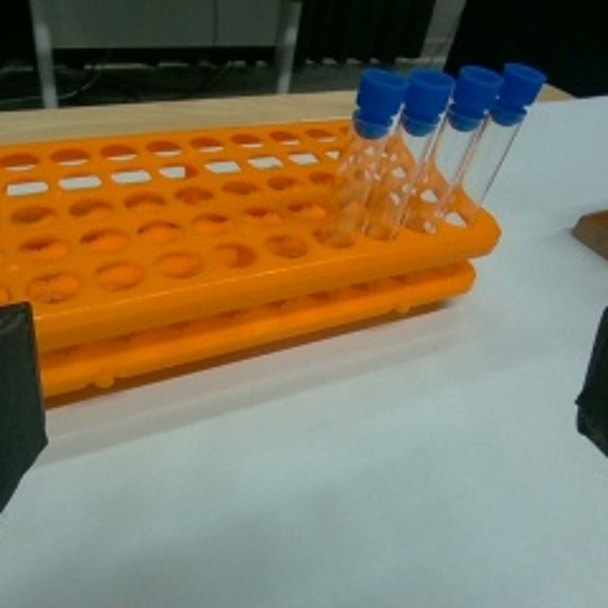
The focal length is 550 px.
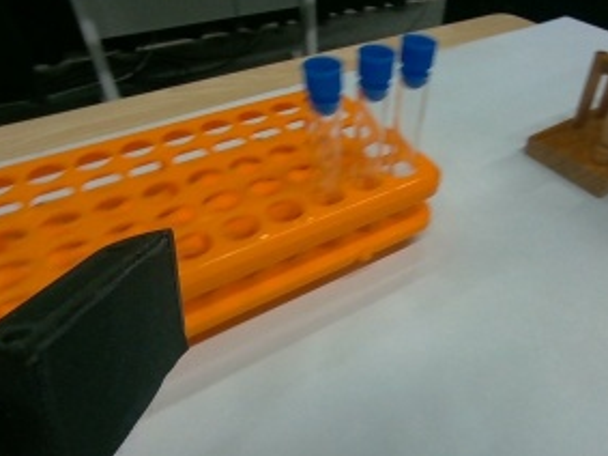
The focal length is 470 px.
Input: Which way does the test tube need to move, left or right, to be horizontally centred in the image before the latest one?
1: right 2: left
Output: 2
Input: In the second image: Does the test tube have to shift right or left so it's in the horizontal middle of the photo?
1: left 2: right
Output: 1
